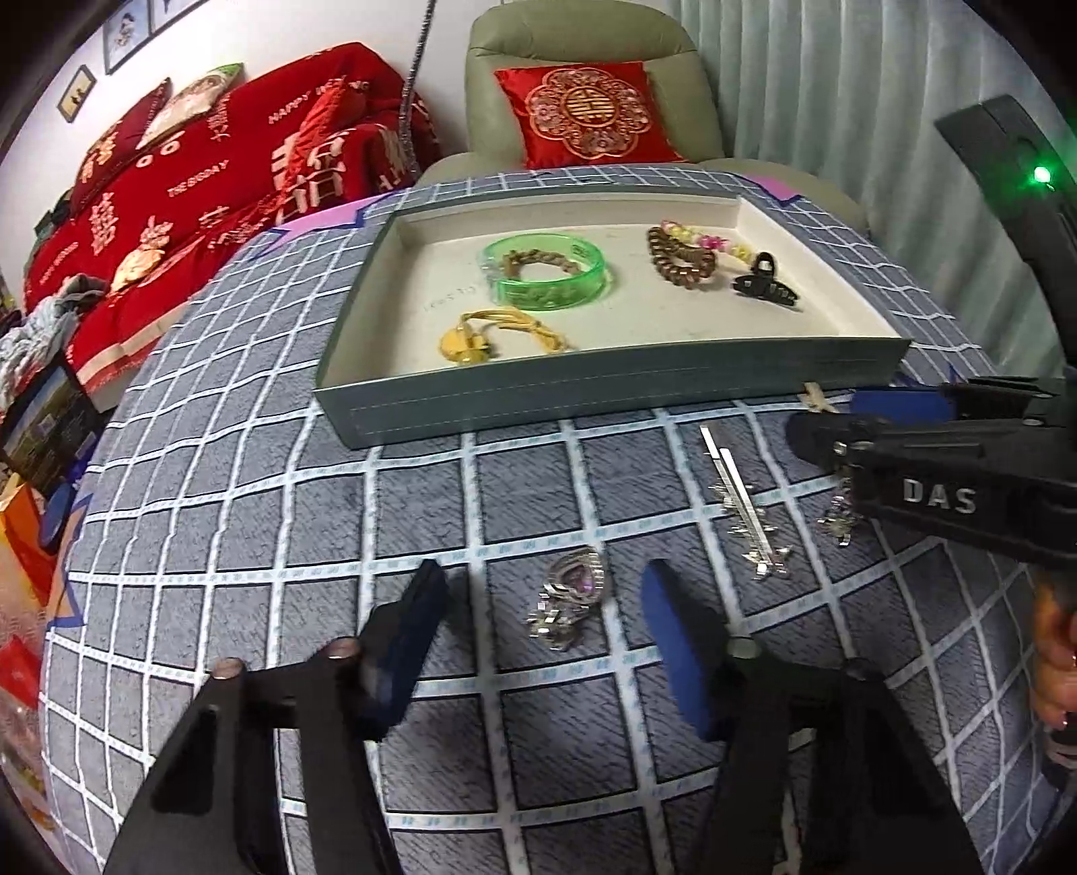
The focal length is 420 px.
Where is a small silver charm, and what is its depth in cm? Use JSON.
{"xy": [573, 587], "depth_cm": 12.4}
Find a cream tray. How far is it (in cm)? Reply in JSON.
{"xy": [379, 384], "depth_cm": 13.7}
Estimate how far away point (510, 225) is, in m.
0.285
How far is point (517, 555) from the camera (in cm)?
13.4
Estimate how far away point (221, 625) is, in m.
0.116
